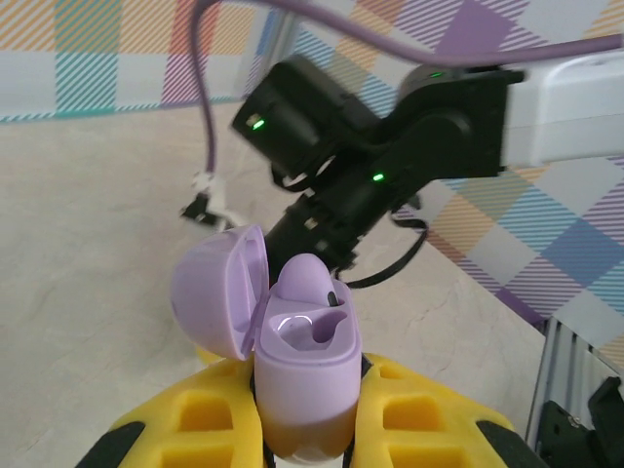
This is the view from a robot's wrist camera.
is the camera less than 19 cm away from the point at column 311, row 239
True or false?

False

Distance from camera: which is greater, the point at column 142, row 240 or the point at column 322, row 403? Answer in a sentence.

Between the point at column 322, row 403 and the point at column 142, row 240, the one that lies farther from the camera is the point at column 142, row 240.

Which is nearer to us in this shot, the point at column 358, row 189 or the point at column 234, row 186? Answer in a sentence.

Out of the point at column 358, row 189 and the point at column 234, row 186, closest to the camera is the point at column 358, row 189.

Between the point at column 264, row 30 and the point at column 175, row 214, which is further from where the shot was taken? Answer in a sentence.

Between the point at column 175, row 214 and the point at column 264, row 30, the one lying at greater depth is the point at column 264, row 30.

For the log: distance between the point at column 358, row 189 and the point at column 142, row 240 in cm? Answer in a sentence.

Taking depth into account, the point at column 358, row 189 and the point at column 142, row 240 are 28.3 cm apart.

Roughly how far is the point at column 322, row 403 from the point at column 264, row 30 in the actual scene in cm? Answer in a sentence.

From the point at column 322, row 403 to the point at column 264, row 30 it is 83.5 cm.

